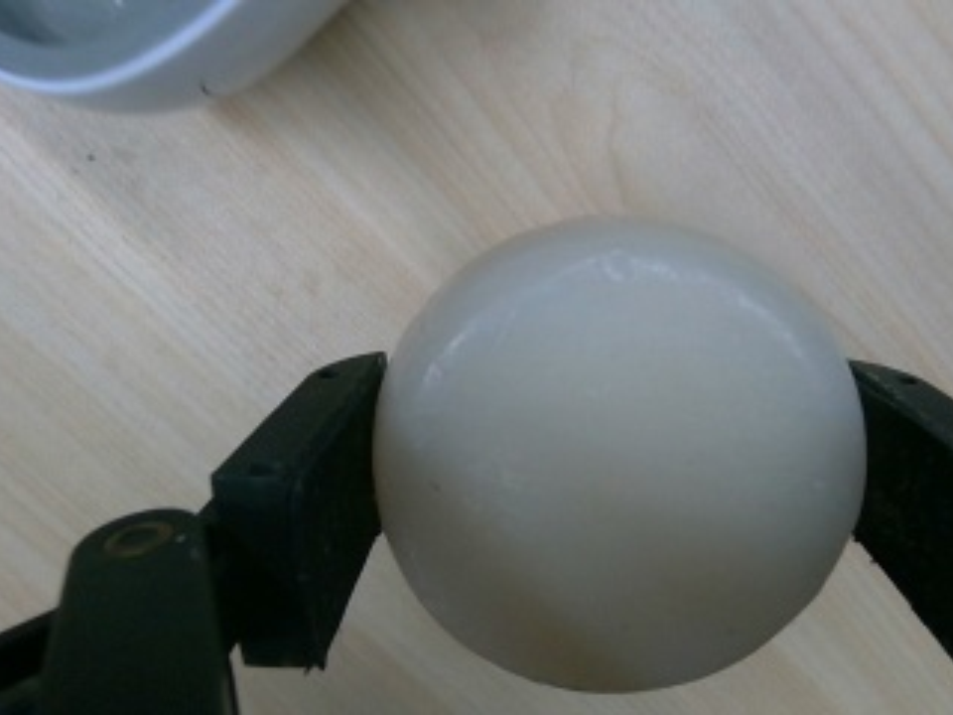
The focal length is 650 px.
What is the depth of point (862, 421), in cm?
8.2
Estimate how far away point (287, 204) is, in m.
0.16
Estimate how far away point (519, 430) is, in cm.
7.5
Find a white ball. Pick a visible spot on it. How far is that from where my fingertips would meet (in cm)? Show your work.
Where the fingertips would meet: pixel (601, 394), depth ≈ 11.2 cm
White ball: pixel (623, 442), depth ≈ 7.4 cm
Forward = object depth - fingertip depth = 7.4 - 11.2 = -3.8 cm
Right of the fingertips ≈ 0.0 cm
Down from the fingertips ≈ 0.3 cm
Distance = sqrt(forward^2 + right^2 + down^2) = sqrt((-3.8)^2 + 0.0^2 + 0.3^2) = 3.8 cm
